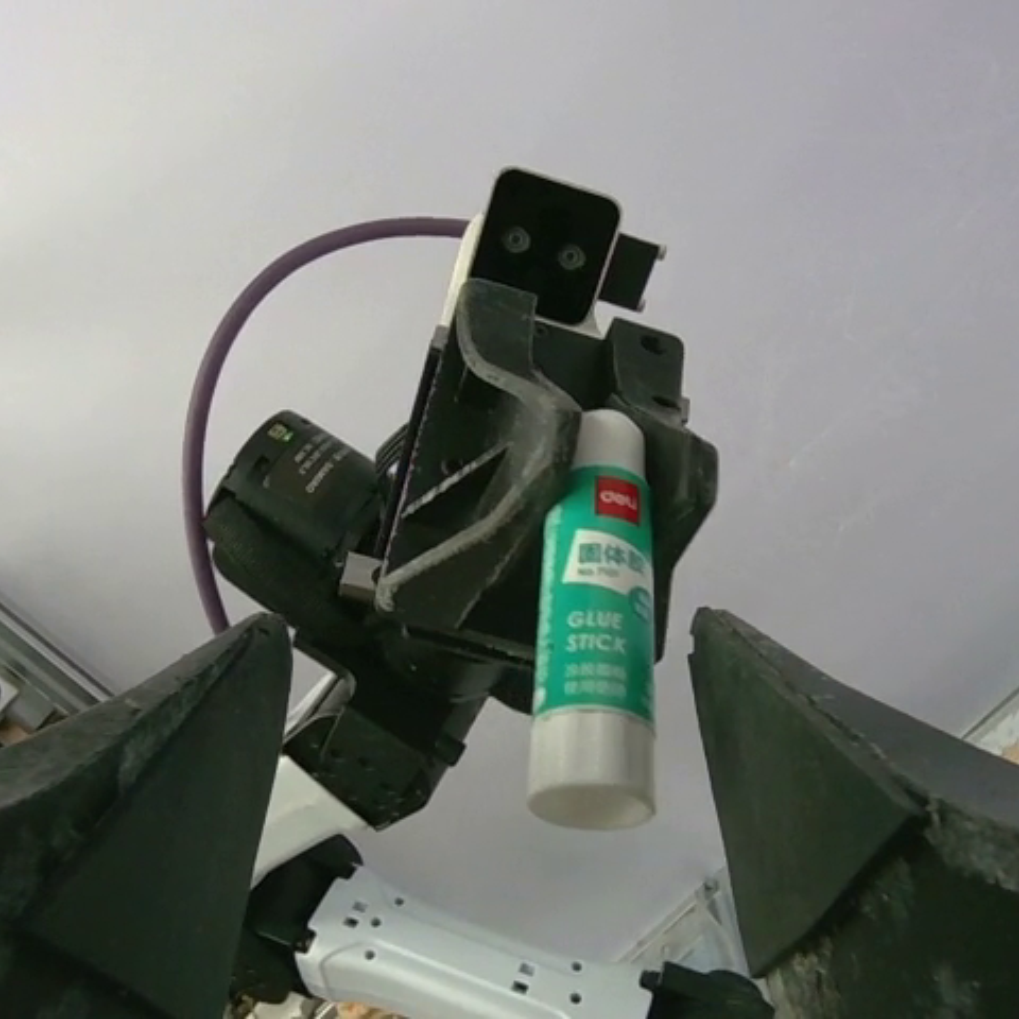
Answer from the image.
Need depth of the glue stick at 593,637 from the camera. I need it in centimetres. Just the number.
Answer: 14.4
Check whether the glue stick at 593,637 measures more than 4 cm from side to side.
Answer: No
